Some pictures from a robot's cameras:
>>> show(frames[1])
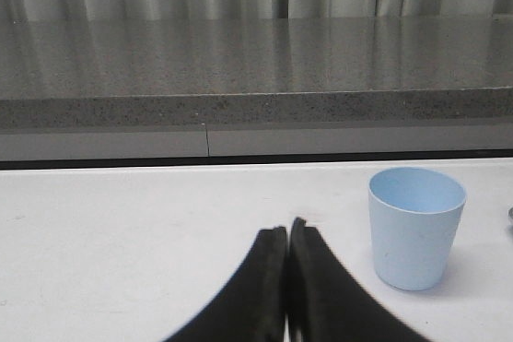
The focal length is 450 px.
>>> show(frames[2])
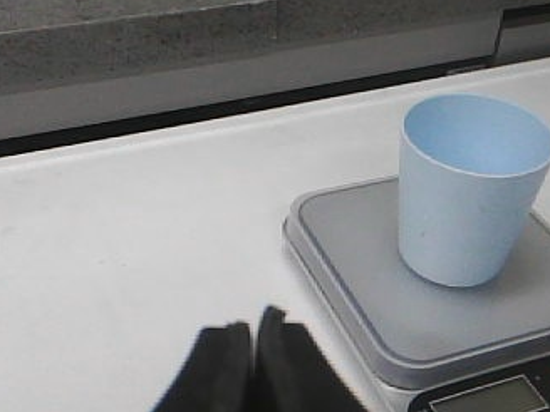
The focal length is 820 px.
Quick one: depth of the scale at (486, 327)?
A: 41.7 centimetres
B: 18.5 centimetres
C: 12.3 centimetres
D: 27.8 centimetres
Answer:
A: 41.7 centimetres
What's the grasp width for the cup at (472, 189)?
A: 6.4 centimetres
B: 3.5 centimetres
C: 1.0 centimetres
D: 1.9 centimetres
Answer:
A: 6.4 centimetres
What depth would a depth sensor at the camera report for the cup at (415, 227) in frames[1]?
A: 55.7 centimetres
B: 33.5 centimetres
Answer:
B: 33.5 centimetres
